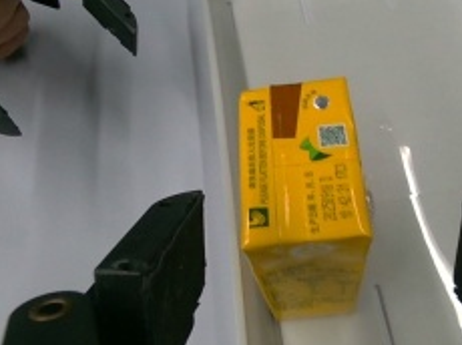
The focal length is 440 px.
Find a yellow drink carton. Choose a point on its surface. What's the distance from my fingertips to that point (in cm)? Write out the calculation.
Where the fingertips would meet: pixel (323, 214), depth ≈ 11.2 cm
Yellow drink carton: pixel (302, 191), depth ≈ 14.0 cm
Ahead = object depth - fingertip depth = 14.0 - 11.2 = 2.8 cm
Right of the fingertips ≈ -0.4 cm
Down from the fingertips ≈ -0.6 cm
Total distance = √(ahead² + right² + down²) = √(2.8² + (-0.4)² + (-0.6)²) = 2.9 cm
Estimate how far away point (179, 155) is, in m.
0.283
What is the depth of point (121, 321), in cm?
6.7
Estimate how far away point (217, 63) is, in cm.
27.0
